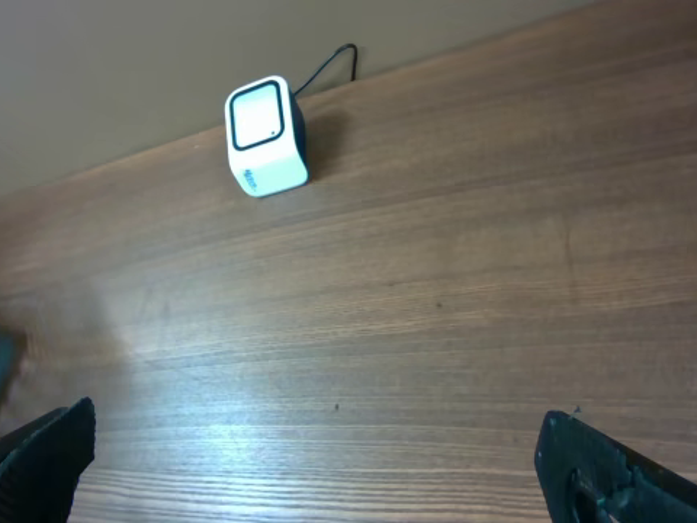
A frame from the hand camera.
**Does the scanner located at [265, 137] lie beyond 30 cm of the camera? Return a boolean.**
True

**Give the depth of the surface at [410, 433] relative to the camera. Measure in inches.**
About 15.4 in.

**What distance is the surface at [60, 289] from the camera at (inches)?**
About 25.8 in.

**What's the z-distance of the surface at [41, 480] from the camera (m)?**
The depth is 0.077 m.

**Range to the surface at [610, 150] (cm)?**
That's 46.5 cm.

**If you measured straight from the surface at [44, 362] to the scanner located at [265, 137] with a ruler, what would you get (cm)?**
Estimated: 41.3 cm.

